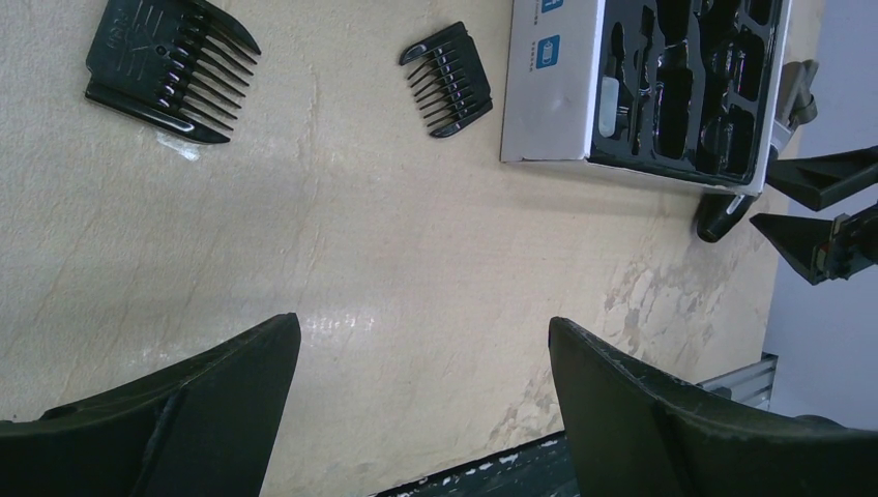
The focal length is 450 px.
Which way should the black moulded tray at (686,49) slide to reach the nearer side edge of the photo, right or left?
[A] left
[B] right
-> B
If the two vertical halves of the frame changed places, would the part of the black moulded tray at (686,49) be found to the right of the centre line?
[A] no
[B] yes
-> A
